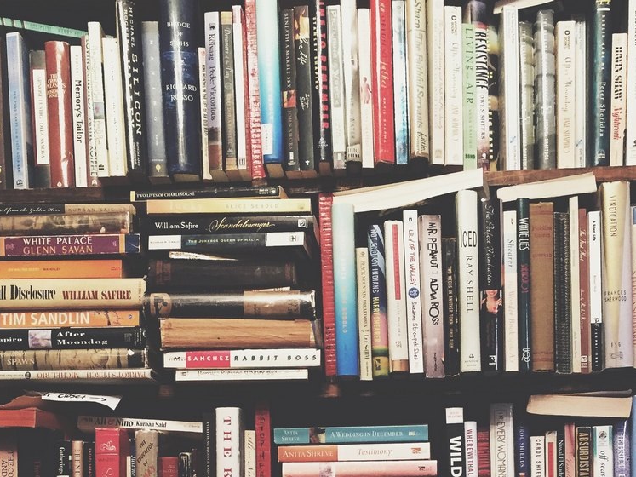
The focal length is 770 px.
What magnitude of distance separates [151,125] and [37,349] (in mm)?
394

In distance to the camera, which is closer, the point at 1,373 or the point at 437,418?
the point at 1,373

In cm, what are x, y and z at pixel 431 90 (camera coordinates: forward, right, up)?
(122, 18, 23)

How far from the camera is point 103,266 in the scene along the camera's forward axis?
1208 millimetres

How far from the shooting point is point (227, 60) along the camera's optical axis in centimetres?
123

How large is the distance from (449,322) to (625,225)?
1.02 feet

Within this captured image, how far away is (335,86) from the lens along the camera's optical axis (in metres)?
1.22

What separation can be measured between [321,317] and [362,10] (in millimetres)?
501

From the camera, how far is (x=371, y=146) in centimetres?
121

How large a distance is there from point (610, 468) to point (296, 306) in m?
0.55

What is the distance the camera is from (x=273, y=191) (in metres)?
1.21

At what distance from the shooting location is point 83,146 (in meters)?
1.26

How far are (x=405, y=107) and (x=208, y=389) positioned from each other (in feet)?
1.83

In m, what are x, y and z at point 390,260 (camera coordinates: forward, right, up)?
(1.21, 0.11, -0.03)

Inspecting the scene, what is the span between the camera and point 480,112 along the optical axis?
1.24 meters

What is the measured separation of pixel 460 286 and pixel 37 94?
0.76 metres

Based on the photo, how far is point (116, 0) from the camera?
48.8 inches

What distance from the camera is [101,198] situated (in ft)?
4.17

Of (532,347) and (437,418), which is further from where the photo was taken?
(437,418)

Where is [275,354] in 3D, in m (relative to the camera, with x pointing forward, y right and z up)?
(1.17, -0.06, -0.18)
